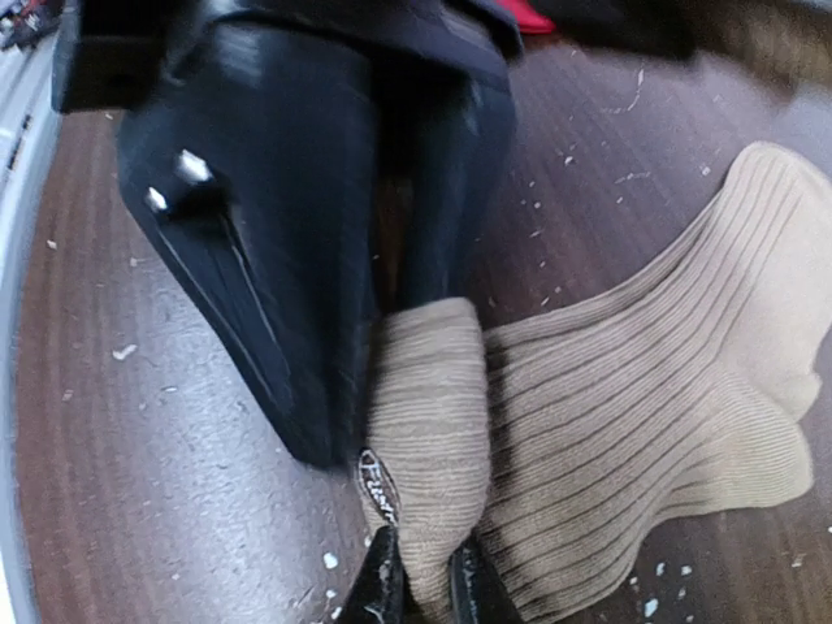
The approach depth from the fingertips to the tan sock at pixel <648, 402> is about 3 centimetres.
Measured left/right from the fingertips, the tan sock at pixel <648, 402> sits 6 centimetres right.
